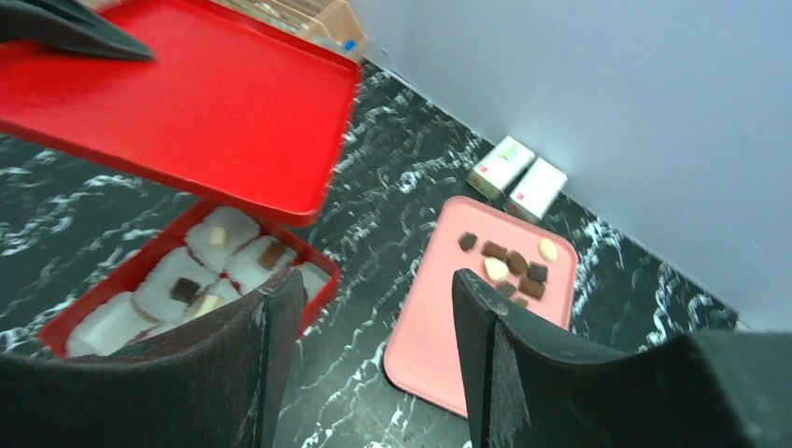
The red lid lands on which side, left or right, if the image is flipped top-to-bottom?
A: left B: right
Answer:
A
To tow the red lid closer to the centre of the photo, which side of it should the rope be tied to, left or right?
A: left B: right
Answer:
B
